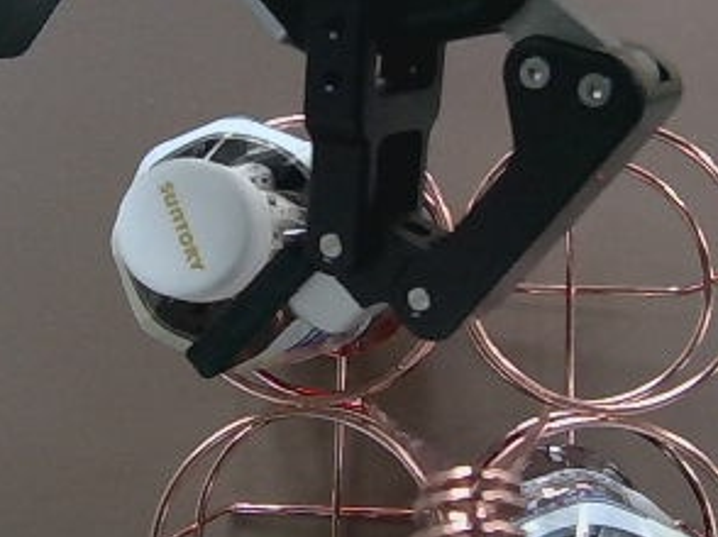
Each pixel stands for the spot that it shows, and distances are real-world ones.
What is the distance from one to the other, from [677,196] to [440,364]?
120mm

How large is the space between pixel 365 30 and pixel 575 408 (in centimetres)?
28.9

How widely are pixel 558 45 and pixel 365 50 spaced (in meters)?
0.032

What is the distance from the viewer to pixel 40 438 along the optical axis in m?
0.447

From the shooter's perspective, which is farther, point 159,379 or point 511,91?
point 159,379

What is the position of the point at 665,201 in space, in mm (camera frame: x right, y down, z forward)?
(126, -28, 464)

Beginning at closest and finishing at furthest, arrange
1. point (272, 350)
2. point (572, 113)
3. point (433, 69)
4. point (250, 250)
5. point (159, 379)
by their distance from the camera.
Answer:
point (572, 113), point (433, 69), point (250, 250), point (272, 350), point (159, 379)

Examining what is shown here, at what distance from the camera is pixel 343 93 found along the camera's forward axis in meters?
0.188

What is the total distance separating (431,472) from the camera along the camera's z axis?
1.461 ft

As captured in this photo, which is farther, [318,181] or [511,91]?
[318,181]

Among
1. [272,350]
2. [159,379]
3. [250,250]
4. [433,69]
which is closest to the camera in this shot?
[433,69]

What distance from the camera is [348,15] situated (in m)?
0.183

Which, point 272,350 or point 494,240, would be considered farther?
point 272,350

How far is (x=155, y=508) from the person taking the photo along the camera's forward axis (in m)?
0.446

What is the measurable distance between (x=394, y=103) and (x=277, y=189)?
79 millimetres

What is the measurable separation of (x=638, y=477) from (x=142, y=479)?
0.635ft

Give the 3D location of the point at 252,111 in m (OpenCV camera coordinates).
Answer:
(-0.044, -0.065, 0.464)

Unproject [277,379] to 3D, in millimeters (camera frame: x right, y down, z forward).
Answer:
(-32, 43, 444)

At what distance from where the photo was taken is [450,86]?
468 mm

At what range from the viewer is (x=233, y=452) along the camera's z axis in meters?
0.449

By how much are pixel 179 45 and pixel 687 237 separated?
0.223 meters

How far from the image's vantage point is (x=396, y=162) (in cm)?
19.9

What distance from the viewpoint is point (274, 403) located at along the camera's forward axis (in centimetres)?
44.7
